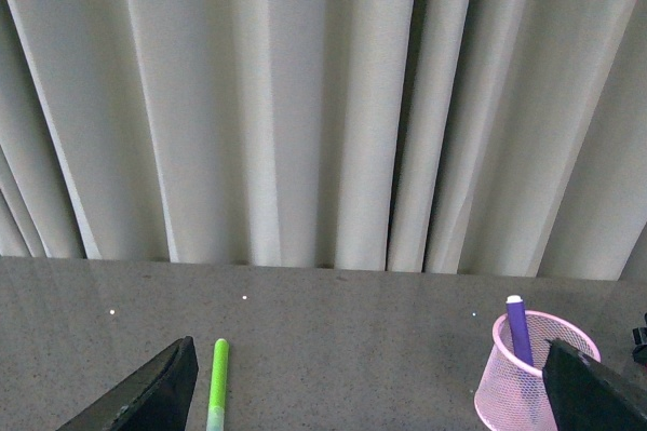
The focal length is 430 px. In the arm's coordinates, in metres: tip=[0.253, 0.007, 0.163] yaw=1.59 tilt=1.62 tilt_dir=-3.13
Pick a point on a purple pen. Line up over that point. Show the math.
Purple pen: at (515, 305)
Going straight down, the gripper lands: below the image
Offset right in the image ≈ 0.173 m
Offset up in the image ≈ 0.257 m
Image right, in the arm's axes = (cos(yaw), sin(yaw)) = (cos(1.59), sin(1.59)) = (-0.019, 1.000)
Image up, in the arm's axes = (-sin(yaw), cos(yaw)) = (-1.000, -0.019)
Move = offset right · image right + offset up · image up = 0.173 · (-0.019, 1.000) + 0.257 · (-1.000, -0.019) = (-0.260, 0.168) m
Goal = tip + move = (0.253, 0.007) + (-0.260, 0.168) = (-0.007, 0.175) m
Length of the move = √((-0.260)² + 0.168²) = 0.310 m
Already lined up (within 0.02 m)? 0.310 ≥ 0.02, so no
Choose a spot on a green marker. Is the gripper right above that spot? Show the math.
Green marker: at (217, 386)
Going straight down, the gripper lands: below the image
Offset right in the image ≈ -0.111 m
Offset up in the image ≈ 0.250 m
Image right, in the arm's axes = (cos(yaw), sin(yaw)) = (cos(1.59), sin(1.59)) = (-0.019, 1.000)
Image up, in the arm's axes = (-sin(yaw), cos(yaw)) = (-1.000, -0.019)
Move = offset right · image right + offset up · image up = -0.111 · (-0.019, 1.000) + 0.250 · (-1.000, -0.019) = (-0.248, -0.116) m
Goal = tip + move = (0.253, 0.007) + (-0.248, -0.116) = (0.005, -0.109) m
Length of the move = √((-0.248)² + (-0.116)²) = 0.274 m
Lined up (within 0.02 m)? 0.274 ≥ 0.02, so no
